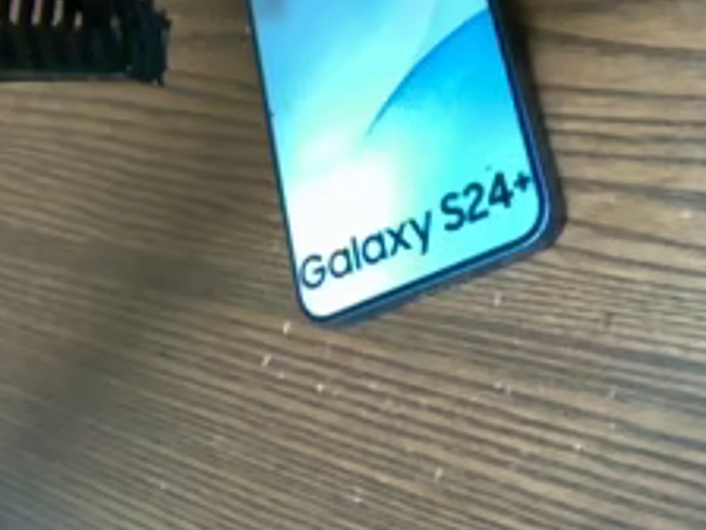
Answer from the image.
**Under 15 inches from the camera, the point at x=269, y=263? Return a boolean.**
True

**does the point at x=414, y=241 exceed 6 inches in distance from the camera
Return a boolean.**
True

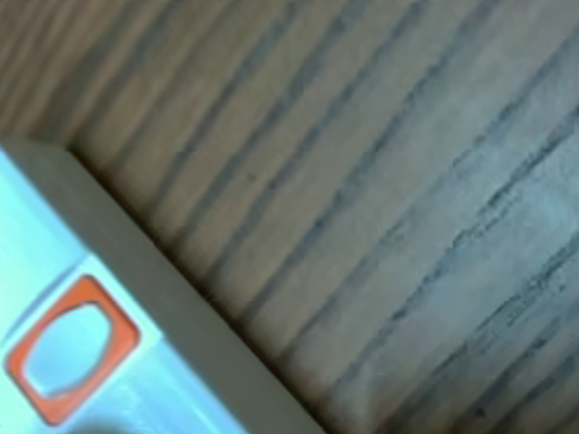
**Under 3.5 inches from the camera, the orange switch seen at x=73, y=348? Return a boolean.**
False

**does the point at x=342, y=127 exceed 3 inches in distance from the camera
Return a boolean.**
True

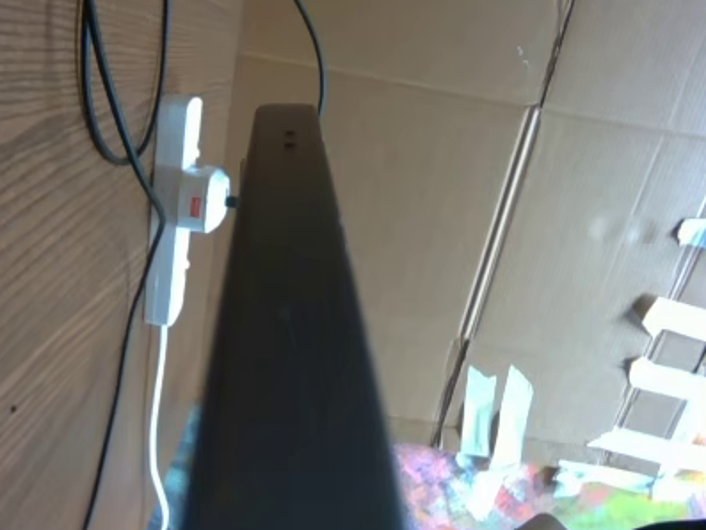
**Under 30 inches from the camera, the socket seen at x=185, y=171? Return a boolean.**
True

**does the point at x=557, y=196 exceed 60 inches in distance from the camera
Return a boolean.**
False

